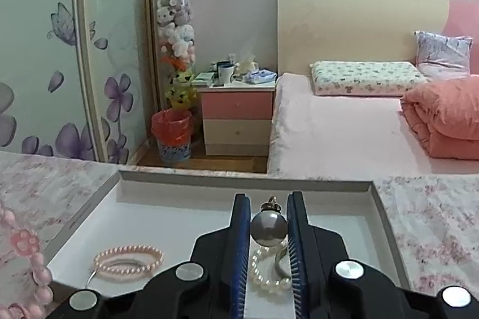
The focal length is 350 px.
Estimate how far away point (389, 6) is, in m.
2.110
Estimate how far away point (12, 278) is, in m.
0.257
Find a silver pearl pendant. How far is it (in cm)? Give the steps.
Location: (268, 227)
Edge pixels: (254, 241), (282, 214)
Size in pixels = √((282 - 254)² + (241 - 214)²) = 39 px
Physical size ≈ 1.4 cm
Distance = focal length · physical size / size in pixels = 350 · 1.4 / 39 = 12.6 cm
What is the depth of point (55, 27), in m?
1.276
